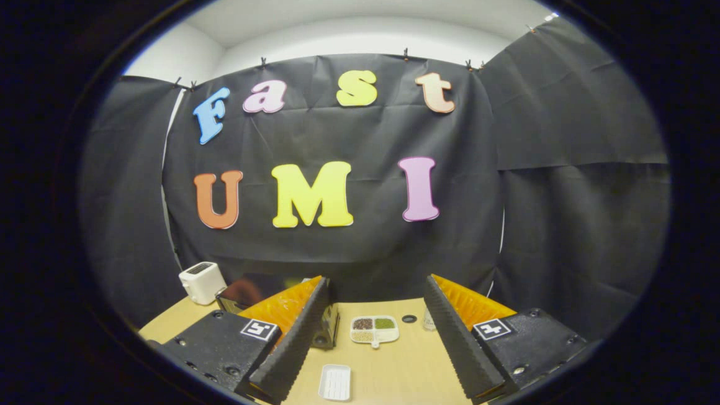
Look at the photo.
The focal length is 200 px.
Input: Give me the depth of point (498, 102). (in millimetres)
Output: Roughly 678 millimeters
Input: Let me know whether the white divided dish is farther from the camera than 240 millimeters. (yes/no)
Output: Yes
Input: distance camera point (320, 164)
(in millimetres)
Output: Roughly 818 millimeters
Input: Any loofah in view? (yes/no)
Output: No
